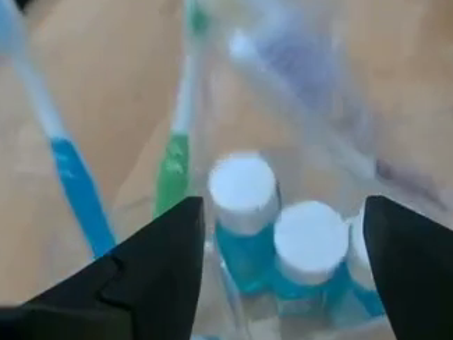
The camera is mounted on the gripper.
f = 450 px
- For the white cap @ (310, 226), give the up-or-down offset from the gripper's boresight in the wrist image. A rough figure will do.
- Go 2 centimeters down.
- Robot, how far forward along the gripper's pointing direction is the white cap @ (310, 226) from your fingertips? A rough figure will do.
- The white cap @ (310, 226) is 3 centimeters ahead.
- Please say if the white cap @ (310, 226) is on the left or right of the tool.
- For the white cap @ (310, 226), it's right.
